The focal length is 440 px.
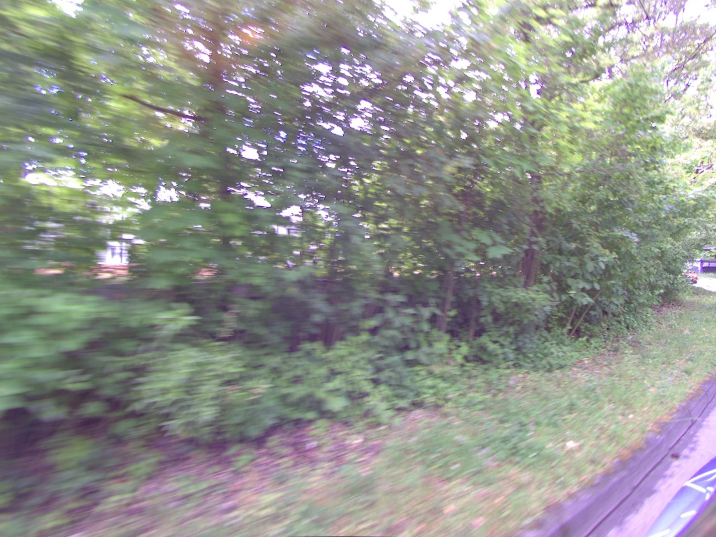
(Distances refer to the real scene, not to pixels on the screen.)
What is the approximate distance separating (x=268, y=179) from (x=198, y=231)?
663 mm

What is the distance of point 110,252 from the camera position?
2917 mm

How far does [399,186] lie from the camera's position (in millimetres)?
3436

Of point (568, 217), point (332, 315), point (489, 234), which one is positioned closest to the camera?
point (332, 315)

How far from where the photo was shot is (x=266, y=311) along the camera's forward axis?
394 cm

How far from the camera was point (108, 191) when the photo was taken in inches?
148

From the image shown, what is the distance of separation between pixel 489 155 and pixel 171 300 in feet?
9.43

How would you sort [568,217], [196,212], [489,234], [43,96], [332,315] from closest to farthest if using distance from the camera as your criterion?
1. [43,96]
2. [196,212]
3. [332,315]
4. [489,234]
5. [568,217]

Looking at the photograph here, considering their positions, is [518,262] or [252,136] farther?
[518,262]

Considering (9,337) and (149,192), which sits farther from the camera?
(9,337)

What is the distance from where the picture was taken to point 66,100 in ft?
8.24

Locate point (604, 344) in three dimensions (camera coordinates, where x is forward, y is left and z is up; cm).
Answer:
(754, -409, -121)

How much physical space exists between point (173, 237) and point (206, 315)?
792mm

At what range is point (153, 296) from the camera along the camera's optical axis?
302cm

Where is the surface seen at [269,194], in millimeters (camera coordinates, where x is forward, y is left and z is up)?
(2932, 591, 473)

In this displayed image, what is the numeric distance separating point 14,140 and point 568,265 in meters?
6.31

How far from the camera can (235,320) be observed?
4.40 m

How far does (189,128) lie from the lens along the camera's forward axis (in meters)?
2.94

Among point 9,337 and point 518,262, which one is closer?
point 9,337

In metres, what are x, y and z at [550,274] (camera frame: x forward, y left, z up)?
(5.80, -2.46, -0.07)

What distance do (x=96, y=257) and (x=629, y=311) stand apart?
35.5ft

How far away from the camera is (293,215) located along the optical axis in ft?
10.9

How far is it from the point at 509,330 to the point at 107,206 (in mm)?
4787
